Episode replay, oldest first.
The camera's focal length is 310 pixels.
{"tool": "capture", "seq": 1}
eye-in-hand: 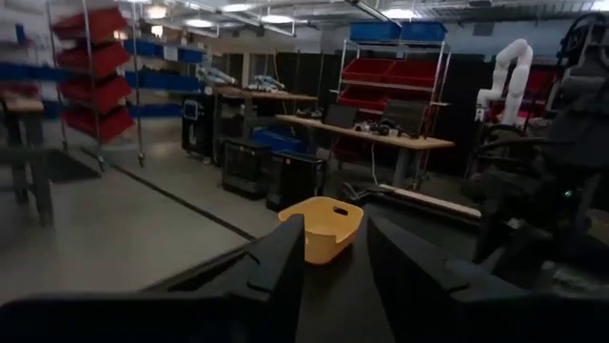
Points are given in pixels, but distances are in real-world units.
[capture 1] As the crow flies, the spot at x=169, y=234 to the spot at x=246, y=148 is 1.1 m.
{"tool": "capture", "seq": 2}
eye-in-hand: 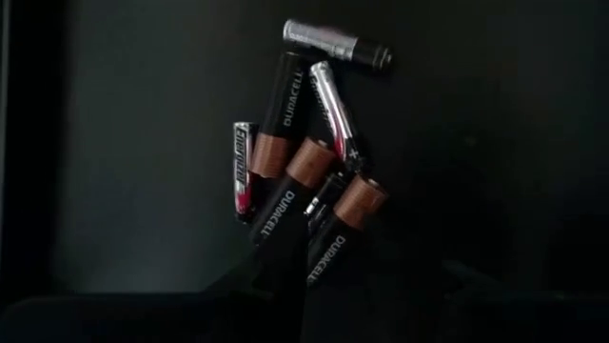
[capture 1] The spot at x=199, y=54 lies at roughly 4.3 m from the camera.
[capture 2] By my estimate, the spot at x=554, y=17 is 0.1 m from the camera.
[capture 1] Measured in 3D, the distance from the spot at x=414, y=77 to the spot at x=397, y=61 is 0.3 m.
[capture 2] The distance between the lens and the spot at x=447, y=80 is 0.1 m.
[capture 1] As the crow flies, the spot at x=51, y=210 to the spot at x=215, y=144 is 1.9 m.
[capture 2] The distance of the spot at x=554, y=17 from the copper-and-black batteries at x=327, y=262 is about 0.1 m.
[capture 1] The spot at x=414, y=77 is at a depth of 3.5 m.
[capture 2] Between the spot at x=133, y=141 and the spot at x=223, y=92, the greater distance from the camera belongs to the spot at x=133, y=141.
